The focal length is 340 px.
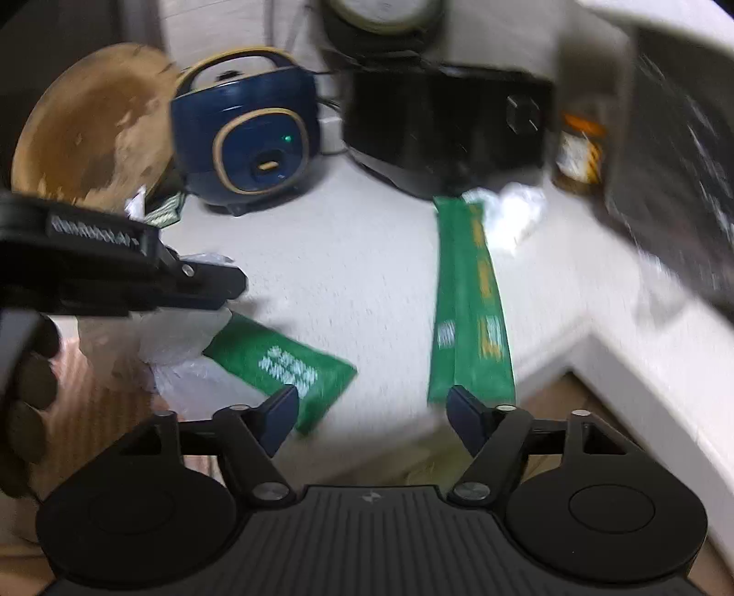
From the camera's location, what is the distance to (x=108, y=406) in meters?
0.211

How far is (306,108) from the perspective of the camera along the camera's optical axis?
0.387 metres

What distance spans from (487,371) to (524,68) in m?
0.566

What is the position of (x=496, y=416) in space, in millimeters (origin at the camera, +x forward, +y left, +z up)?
(93, -36, -33)

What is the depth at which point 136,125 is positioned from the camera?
0.392m

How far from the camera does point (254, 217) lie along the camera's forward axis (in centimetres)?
43.3

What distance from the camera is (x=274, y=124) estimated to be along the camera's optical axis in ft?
1.153

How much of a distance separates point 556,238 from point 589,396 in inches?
7.19

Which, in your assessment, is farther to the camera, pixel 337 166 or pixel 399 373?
pixel 337 166

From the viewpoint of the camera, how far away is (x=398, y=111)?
36.0cm

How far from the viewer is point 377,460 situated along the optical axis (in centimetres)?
19.4

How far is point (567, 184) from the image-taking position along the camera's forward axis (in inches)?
16.72

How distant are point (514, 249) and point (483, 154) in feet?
0.388

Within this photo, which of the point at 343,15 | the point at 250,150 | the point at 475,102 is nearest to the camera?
the point at 475,102

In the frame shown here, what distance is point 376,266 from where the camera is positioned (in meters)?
0.331

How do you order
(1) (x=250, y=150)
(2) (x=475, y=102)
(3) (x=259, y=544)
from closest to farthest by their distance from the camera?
1. (3) (x=259, y=544)
2. (2) (x=475, y=102)
3. (1) (x=250, y=150)

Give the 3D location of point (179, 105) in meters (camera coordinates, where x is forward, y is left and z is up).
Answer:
(0.320, 0.242, 0.248)

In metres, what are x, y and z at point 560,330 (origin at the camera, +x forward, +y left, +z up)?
(0.253, -0.155, -0.021)

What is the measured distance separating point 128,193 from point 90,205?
0.083 metres

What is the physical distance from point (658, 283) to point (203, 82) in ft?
2.141

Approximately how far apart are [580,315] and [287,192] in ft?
1.367

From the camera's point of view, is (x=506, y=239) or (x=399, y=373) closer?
(x=399, y=373)
